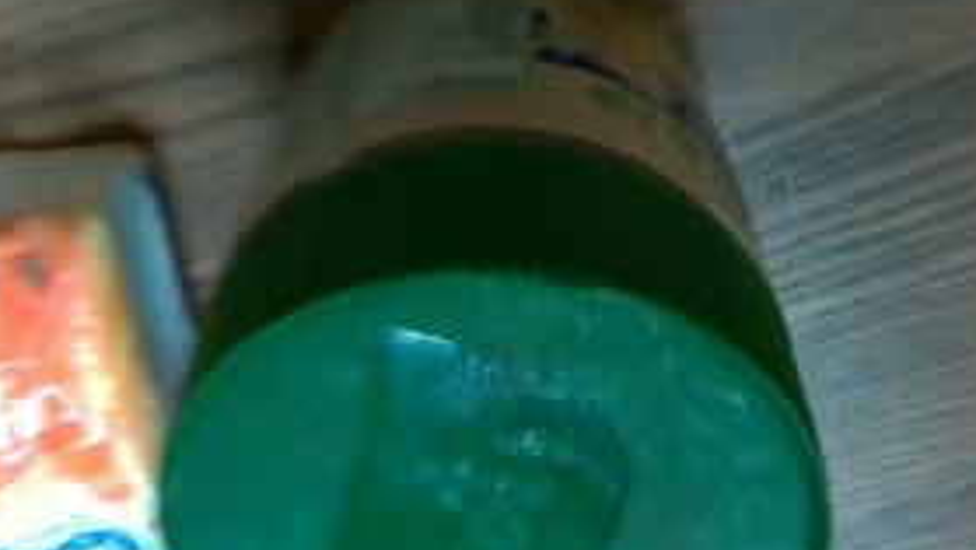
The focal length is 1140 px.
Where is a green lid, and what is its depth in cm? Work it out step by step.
Location: (498, 481)
Opposite edges: (169, 446), (816, 446)
Size in pixels = 816 - 169 = 647 px
Physical size ~ 6.0 cm
Distance = focal length * physical size / size in pixels = 1140 * 6.0 / 647 = 10.6 cm
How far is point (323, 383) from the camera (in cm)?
10.2
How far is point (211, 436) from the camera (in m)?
0.105
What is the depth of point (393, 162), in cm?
11.2
